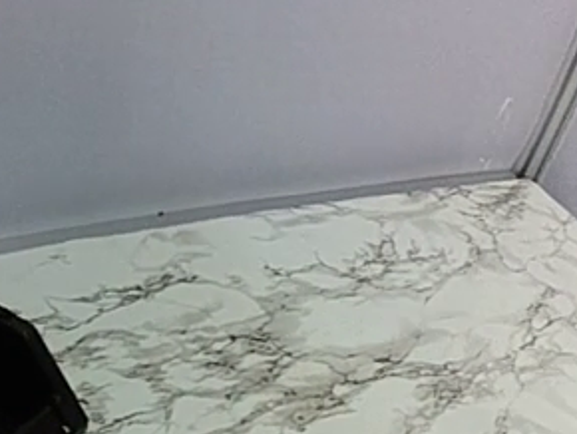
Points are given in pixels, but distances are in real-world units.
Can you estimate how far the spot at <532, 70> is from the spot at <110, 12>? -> Somewhere around 53.8 centimeters.
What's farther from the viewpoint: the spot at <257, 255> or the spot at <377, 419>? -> The spot at <257, 255> lies farther out.
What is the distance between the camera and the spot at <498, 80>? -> Around 75.9 centimeters.
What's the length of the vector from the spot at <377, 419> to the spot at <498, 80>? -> 47.2 centimeters
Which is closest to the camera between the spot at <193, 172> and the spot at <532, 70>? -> The spot at <193, 172>, I think.
